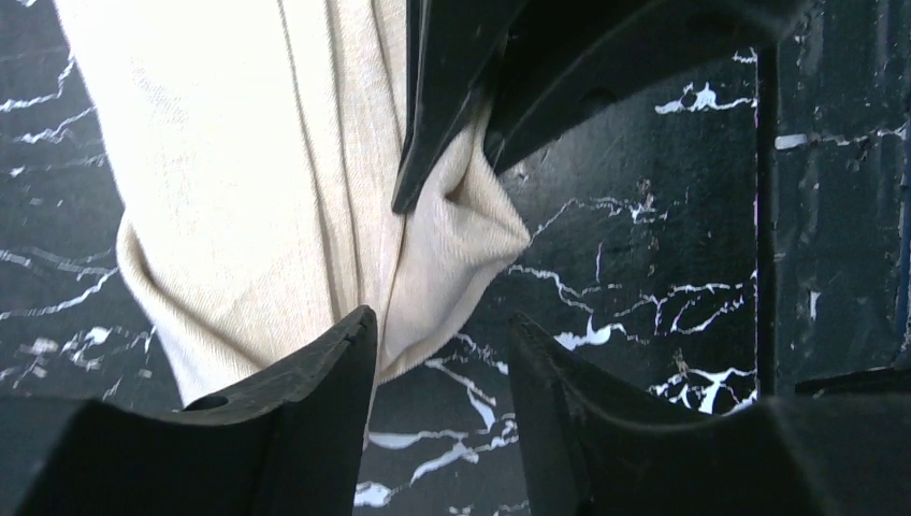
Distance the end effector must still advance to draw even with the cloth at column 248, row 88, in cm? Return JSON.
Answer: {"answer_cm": 7.4}
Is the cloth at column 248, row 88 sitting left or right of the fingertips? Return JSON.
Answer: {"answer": "left"}
